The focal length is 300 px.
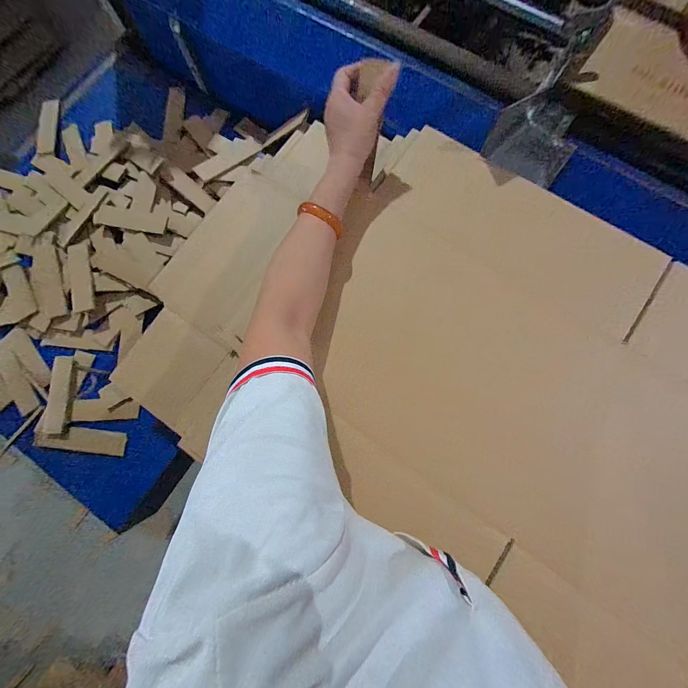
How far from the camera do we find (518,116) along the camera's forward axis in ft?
1.318

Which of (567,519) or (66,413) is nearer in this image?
(567,519)

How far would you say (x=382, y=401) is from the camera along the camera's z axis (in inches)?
15.01

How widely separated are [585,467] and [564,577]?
0.394 ft

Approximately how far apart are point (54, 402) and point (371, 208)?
637 mm

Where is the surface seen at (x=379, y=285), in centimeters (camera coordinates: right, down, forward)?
(4.7, -8.0, 40.0)

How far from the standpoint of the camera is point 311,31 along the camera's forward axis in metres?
0.465

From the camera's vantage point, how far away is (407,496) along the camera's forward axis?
0.352 m

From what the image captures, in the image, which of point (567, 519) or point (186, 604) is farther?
point (567, 519)

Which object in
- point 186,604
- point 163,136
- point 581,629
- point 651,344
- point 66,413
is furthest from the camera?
point 163,136

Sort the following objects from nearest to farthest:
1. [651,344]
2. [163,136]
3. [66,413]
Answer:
[651,344] < [66,413] < [163,136]

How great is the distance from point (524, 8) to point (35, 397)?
105.7 centimetres

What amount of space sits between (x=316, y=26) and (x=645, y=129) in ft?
1.616

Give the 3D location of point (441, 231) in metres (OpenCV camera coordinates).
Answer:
(0.134, -0.154, 0.408)

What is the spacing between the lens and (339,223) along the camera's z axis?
36.8 cm

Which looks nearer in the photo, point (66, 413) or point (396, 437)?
point (396, 437)

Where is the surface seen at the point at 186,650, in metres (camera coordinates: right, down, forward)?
(-0.068, 0.133, 0.129)

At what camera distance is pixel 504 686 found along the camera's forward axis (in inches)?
7.75

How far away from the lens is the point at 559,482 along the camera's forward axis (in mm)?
347

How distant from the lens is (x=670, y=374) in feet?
1.195

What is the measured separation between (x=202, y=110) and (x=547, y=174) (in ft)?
2.180

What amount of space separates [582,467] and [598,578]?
11.1 centimetres

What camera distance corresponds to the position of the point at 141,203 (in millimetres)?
559
